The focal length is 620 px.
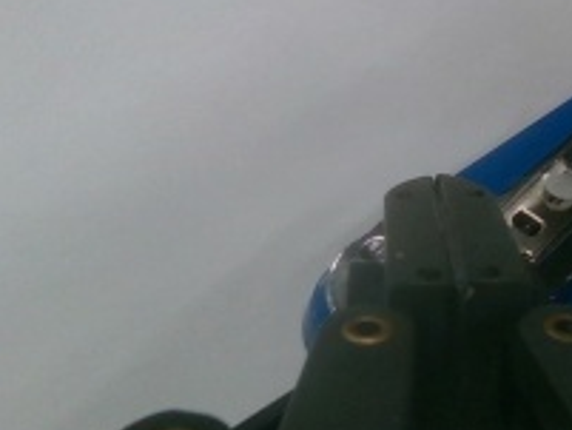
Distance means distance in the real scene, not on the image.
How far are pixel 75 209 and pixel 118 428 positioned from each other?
2.30 inches

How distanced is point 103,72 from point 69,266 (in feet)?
0.23

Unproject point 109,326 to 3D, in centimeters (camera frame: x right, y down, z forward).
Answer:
(-3.7, 2.4, 14.0)

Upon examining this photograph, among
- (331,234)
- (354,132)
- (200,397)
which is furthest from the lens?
(354,132)

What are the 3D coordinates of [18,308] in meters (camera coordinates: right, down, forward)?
(-0.057, 0.020, 0.145)

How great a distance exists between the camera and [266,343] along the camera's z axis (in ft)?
0.45

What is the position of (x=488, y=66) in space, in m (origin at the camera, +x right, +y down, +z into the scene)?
(0.065, -0.047, 0.190)

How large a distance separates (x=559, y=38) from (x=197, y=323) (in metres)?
0.15

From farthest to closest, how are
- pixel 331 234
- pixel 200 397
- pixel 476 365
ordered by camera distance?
1. pixel 331 234
2. pixel 200 397
3. pixel 476 365

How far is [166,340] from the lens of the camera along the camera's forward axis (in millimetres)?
138

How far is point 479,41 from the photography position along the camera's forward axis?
0.20 m

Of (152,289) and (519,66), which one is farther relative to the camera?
(519,66)

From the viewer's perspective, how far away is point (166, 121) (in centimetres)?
18.0

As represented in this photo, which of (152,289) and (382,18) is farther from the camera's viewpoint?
(382,18)

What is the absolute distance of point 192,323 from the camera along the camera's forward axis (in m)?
0.14

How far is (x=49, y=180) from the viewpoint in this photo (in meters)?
0.17

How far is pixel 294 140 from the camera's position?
173 millimetres

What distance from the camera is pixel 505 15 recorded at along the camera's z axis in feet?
0.68

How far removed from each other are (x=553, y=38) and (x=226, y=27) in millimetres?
111

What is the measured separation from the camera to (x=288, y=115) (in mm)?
179

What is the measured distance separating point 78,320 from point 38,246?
0.94 inches

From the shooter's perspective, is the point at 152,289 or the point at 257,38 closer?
the point at 152,289

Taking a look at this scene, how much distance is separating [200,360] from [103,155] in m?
0.07
